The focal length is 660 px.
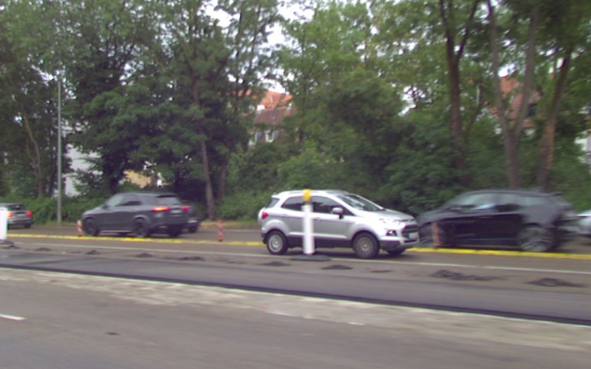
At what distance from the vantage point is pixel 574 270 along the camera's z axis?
13349mm

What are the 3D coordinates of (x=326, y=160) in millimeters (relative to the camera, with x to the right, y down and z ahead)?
(1335, -1042, 30109)

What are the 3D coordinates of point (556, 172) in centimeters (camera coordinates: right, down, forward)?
(920, -40, 2523)

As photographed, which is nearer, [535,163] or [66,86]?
[535,163]

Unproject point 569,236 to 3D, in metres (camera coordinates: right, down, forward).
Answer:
(6.28, 1.19, 16.42)

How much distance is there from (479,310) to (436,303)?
0.61 meters

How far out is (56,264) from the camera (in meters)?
15.6

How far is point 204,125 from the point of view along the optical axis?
108 ft

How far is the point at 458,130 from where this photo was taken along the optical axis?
26202mm

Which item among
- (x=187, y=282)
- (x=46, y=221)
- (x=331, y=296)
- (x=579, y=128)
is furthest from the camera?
(x=46, y=221)

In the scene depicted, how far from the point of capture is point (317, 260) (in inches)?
603

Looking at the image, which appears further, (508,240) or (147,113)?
(147,113)

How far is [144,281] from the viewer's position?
40.5ft

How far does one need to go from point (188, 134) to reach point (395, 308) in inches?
943

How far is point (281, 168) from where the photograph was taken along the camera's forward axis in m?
29.9

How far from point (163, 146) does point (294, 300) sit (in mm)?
22453

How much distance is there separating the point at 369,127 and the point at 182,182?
471 inches

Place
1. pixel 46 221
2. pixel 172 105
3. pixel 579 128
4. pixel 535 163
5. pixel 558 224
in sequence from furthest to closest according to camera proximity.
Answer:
pixel 46 221 > pixel 172 105 > pixel 579 128 > pixel 535 163 > pixel 558 224

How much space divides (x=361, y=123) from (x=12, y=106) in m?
21.5

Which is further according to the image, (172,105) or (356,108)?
(172,105)

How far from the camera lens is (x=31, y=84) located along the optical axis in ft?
140

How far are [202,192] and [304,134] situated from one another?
7174mm

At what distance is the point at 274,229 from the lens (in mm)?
17073
